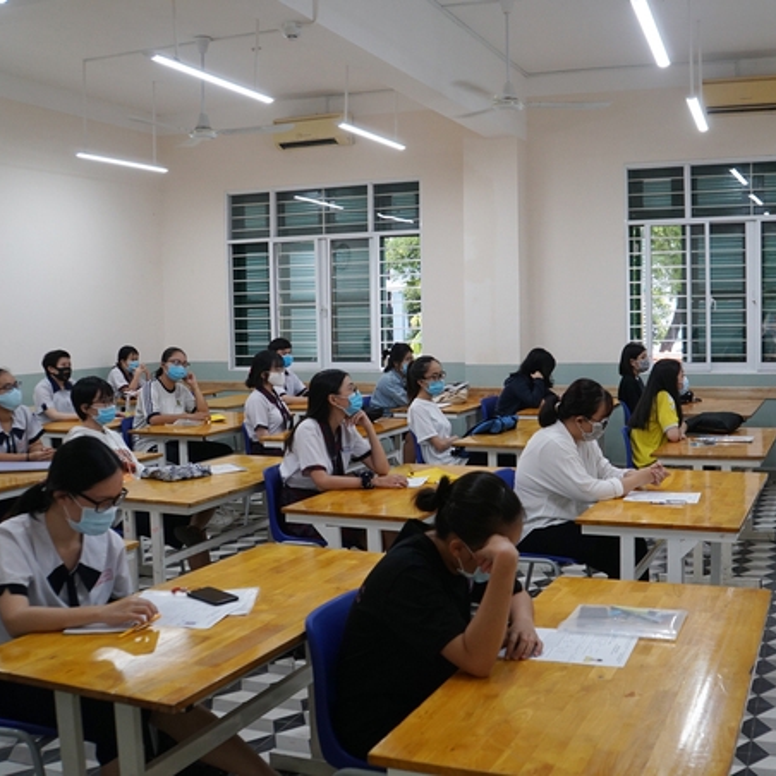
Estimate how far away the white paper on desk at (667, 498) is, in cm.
409.0
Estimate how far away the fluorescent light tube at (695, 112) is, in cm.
726.4
